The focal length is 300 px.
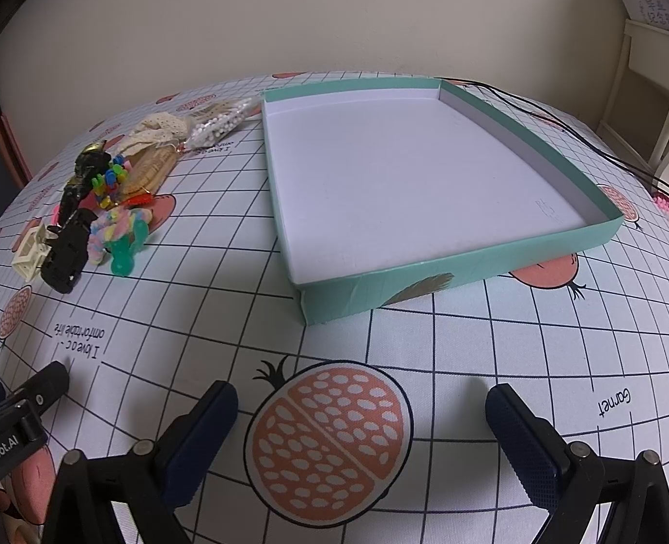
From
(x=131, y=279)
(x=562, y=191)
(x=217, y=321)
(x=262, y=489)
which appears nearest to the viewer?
(x=262, y=489)

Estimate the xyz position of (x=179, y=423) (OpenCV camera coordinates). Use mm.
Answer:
(-49, 45, 74)

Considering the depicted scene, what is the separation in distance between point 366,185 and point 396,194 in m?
0.022

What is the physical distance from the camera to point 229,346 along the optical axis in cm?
12.9

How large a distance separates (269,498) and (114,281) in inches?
6.57

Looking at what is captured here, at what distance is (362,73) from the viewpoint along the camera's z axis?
1.425ft

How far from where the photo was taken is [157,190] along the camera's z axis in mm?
230

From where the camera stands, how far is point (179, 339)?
5.22 inches

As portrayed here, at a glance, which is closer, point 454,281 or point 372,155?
point 454,281

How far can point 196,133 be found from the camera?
24.6 centimetres

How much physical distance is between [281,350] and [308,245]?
0.062 meters

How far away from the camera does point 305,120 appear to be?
0.932 ft

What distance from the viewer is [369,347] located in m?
0.125

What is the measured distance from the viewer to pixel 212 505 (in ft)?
0.272

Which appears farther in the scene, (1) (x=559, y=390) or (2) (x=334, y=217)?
(2) (x=334, y=217)

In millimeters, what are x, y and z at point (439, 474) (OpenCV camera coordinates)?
(38, 75, 87)

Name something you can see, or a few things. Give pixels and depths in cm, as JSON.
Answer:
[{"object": "tablecloth", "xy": [450, 344], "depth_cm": 12.2}, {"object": "empty teal box", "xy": [378, 290], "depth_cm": 12.2}]

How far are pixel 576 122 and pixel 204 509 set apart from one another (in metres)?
0.668
